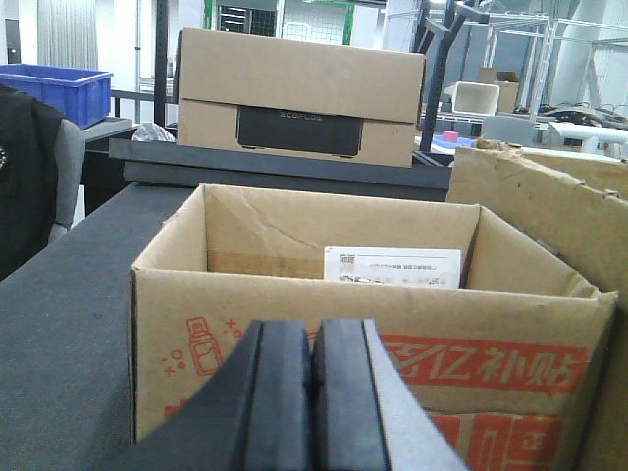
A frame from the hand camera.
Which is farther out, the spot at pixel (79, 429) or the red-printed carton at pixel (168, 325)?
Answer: The spot at pixel (79, 429).
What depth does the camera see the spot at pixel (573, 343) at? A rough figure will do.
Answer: Approximately 0.22 meters.
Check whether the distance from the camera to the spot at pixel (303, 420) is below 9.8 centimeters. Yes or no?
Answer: Yes.
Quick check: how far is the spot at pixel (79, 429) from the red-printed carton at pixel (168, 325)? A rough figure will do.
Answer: Approximately 0.18 meters.
